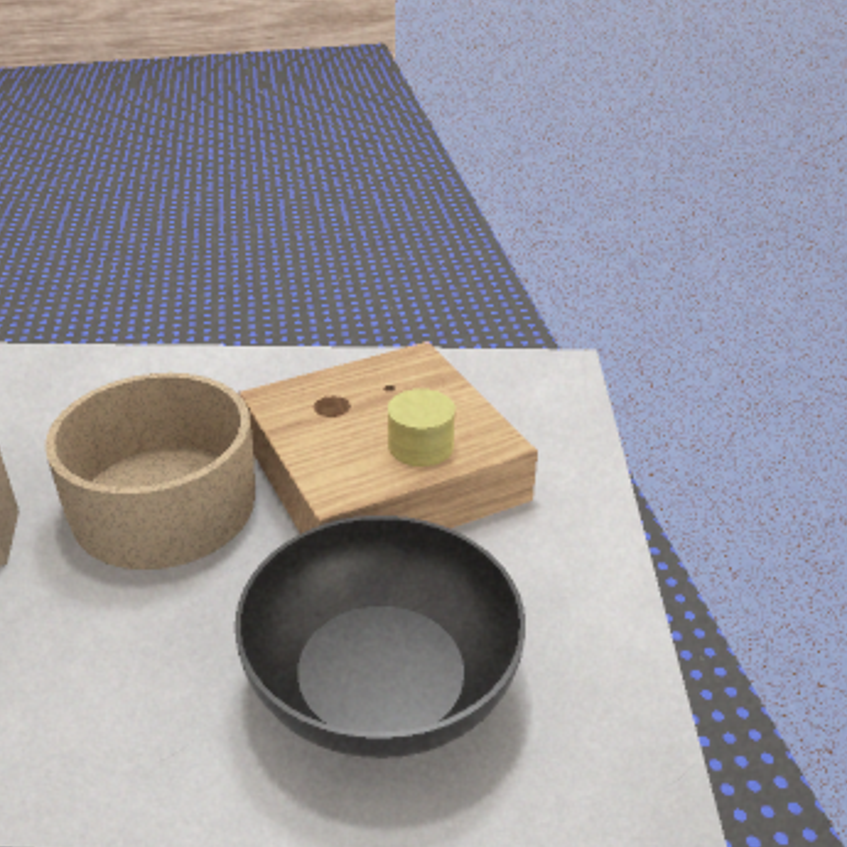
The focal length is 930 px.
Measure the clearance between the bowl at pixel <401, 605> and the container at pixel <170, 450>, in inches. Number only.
1.7

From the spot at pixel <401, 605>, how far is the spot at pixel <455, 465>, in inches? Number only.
2.5

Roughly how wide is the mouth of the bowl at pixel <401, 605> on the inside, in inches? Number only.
3.7

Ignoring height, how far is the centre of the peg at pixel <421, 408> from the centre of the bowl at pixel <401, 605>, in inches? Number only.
3.9

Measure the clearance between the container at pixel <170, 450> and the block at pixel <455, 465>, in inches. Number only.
0.2

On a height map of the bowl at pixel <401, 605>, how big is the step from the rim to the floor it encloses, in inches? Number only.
1.1

